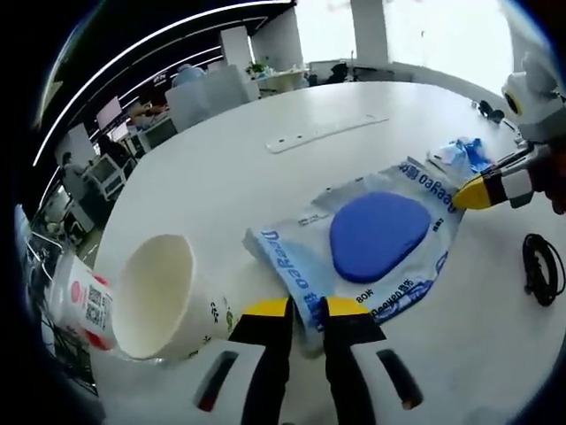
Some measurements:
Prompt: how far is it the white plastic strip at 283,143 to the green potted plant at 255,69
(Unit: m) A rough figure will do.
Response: 3.23 metres

